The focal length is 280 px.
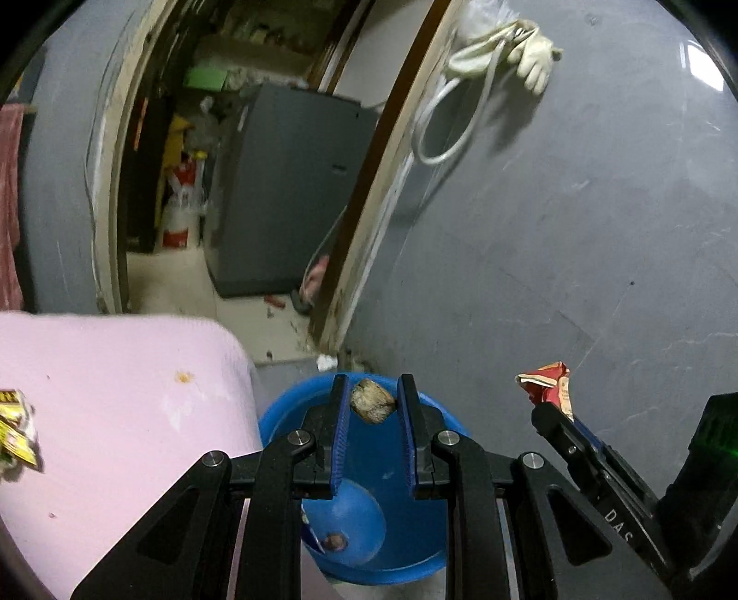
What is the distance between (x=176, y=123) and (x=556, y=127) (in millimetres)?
1506

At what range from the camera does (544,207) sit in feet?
1.635

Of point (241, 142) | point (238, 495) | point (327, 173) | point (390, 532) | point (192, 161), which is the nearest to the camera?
point (238, 495)

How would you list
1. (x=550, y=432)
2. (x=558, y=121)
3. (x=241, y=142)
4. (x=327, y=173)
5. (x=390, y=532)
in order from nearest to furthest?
(x=550, y=432) → (x=390, y=532) → (x=558, y=121) → (x=241, y=142) → (x=327, y=173)

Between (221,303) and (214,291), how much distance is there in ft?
0.322

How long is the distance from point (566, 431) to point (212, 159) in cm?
163.5

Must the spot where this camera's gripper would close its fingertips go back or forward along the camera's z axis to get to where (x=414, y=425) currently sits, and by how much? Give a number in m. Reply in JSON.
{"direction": "back", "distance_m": 0.046}

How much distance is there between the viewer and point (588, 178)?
1.327ft

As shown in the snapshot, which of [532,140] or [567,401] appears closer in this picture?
[567,401]

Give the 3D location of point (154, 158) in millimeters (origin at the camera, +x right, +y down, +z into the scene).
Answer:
(-991, -698, 861)

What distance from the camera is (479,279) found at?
0.650 m

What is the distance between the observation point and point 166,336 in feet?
0.649

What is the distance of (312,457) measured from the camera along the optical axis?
7.4 centimetres

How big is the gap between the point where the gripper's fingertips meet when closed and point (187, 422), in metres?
0.126

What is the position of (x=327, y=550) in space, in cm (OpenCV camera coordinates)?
(-7.2, 39.7, 34.1)

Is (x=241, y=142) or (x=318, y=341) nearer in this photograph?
(x=241, y=142)

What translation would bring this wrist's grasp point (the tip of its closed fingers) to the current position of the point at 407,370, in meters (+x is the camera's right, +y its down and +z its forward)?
(0.110, 0.149, 0.724)

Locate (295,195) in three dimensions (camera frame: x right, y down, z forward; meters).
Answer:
(-0.279, -0.425, 0.955)

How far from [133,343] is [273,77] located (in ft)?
6.098

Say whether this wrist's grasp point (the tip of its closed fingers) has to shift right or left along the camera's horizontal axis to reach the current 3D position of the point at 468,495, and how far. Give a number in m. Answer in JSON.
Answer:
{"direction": "right", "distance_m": 0.023}

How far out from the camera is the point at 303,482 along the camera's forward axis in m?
0.065

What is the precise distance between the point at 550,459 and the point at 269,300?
1.148 metres

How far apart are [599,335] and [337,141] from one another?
39.96 inches

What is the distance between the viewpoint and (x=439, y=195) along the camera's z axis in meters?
0.732

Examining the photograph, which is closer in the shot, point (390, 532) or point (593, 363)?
point (390, 532)

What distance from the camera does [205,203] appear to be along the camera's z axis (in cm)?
123.6

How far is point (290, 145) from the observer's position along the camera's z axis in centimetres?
82.4
